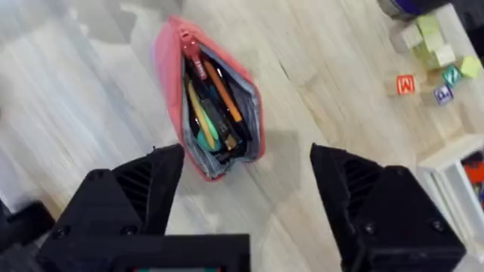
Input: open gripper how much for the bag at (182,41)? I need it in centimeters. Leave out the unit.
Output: 10.6
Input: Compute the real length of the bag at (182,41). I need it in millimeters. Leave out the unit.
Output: 207
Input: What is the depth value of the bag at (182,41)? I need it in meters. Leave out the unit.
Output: 0.324
